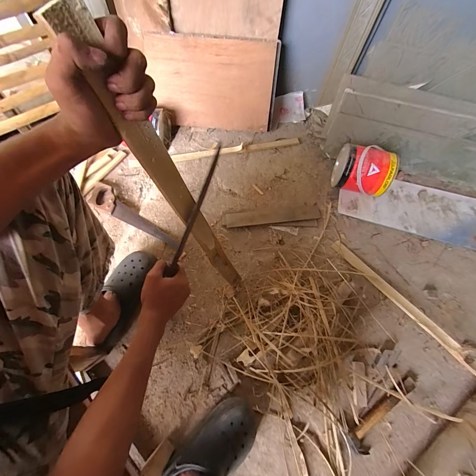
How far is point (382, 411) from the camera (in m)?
0.61
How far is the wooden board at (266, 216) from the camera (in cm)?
85.3
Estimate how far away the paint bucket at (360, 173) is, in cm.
85.3
